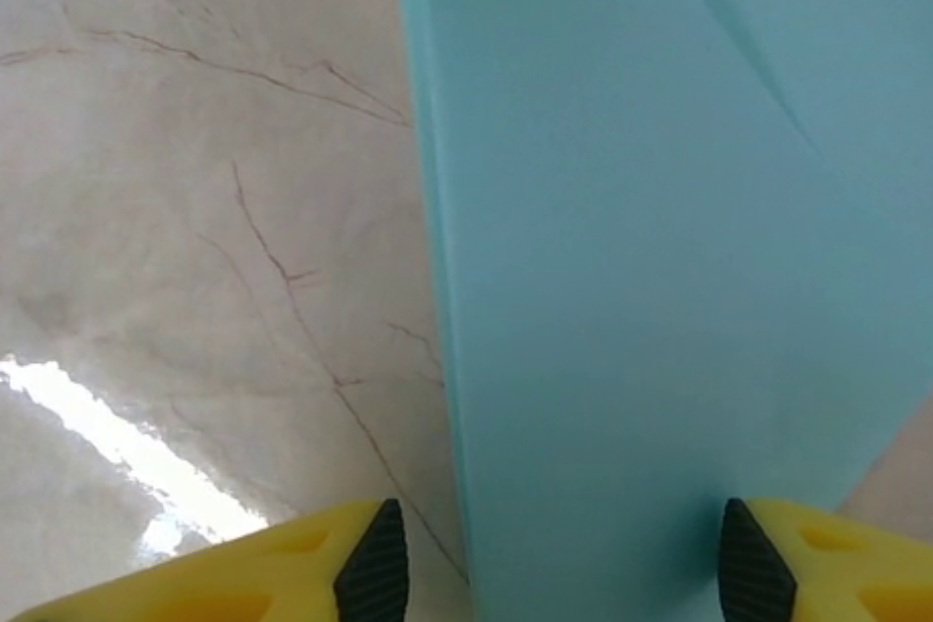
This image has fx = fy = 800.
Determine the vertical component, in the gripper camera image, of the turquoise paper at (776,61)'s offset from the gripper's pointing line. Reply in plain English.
Shift 4.9 cm up to line up.
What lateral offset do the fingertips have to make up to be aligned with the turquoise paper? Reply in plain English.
About 2.6 cm right.
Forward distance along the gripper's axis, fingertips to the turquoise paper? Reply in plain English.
2.9 cm more.
